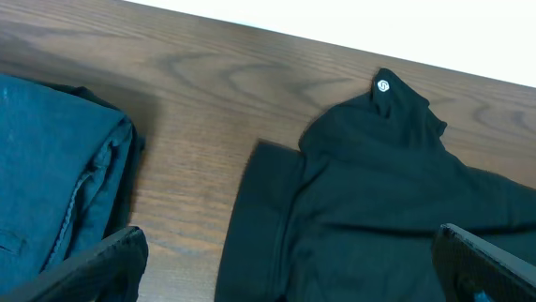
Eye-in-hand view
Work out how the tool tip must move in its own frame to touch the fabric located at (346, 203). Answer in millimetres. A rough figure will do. 76 mm to the right; 204 mm down; 269 mm forward.
